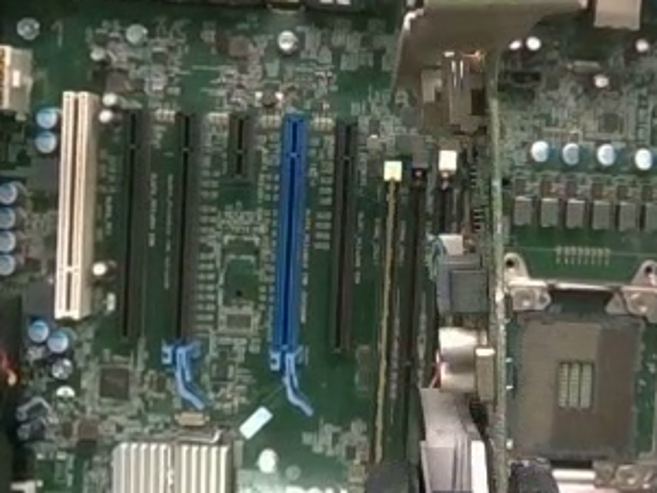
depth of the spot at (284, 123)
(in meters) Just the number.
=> 0.335
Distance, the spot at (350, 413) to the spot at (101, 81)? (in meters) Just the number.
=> 0.161
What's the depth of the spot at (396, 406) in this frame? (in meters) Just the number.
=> 0.338
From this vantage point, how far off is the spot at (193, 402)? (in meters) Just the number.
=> 0.337
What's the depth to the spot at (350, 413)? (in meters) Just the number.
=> 0.342
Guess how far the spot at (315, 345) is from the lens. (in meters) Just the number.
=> 0.340
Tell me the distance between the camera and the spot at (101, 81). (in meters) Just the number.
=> 0.341
